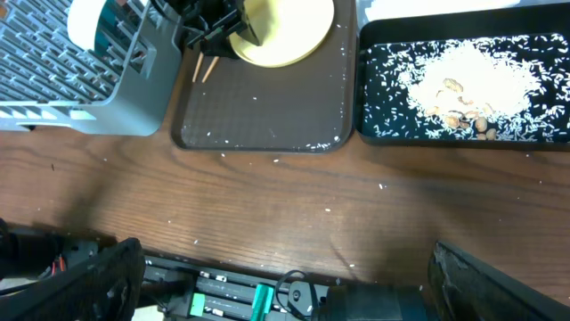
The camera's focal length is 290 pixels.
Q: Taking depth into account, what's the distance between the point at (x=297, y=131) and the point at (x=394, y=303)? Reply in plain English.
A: It's about 0.275m.
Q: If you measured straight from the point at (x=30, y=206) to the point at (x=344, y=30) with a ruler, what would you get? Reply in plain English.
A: About 0.645m apart.
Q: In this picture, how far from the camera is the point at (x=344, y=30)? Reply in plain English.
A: Approximately 0.465m.
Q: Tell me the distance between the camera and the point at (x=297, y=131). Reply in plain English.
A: 0.427m.
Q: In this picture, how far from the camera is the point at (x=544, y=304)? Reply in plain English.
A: The point at (x=544, y=304) sits about 0.058m away.
